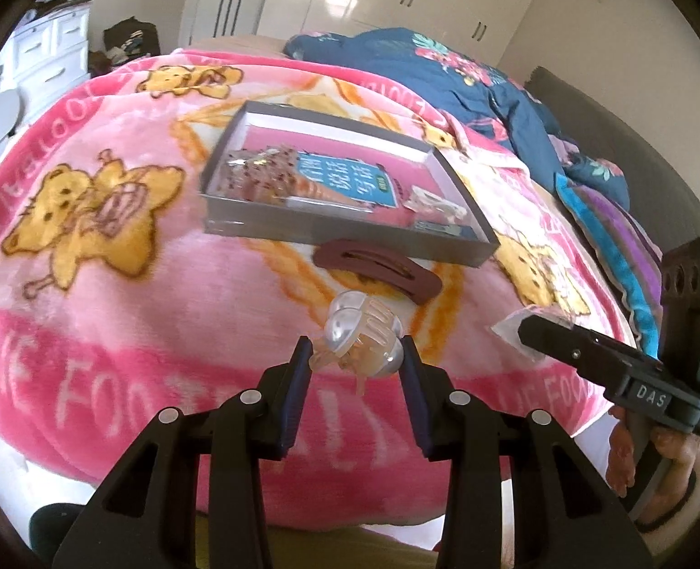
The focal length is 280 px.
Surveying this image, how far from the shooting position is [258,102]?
0.309 metres

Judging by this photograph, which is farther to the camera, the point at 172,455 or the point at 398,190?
the point at 398,190

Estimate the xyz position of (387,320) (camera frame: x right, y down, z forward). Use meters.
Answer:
(0.016, 0.016, 0.120)

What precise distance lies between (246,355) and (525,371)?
9.77 inches

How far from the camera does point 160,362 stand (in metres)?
0.127

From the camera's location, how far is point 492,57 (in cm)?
190.1

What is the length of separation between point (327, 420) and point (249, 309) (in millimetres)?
88

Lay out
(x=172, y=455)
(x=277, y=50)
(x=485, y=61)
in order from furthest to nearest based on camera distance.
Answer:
(x=485, y=61), (x=277, y=50), (x=172, y=455)

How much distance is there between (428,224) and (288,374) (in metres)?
0.222

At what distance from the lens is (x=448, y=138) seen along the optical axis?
52.8cm

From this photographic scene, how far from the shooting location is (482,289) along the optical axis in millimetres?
278

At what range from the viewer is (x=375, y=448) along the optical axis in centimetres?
14.9

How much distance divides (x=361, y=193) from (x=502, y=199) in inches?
12.09

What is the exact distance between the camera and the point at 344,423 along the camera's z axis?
15.3cm

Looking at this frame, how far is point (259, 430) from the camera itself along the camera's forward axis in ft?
0.226

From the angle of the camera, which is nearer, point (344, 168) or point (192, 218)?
point (192, 218)

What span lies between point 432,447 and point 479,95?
805 millimetres

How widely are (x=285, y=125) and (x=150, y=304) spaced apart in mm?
308

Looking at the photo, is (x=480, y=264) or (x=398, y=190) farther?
(x=398, y=190)

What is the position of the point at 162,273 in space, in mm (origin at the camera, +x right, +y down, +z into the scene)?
(-136, -7, 171)

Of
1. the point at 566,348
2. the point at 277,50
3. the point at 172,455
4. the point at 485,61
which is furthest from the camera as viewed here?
the point at 485,61

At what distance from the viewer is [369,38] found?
0.560m

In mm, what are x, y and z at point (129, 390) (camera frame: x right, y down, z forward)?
(-125, 61, 114)
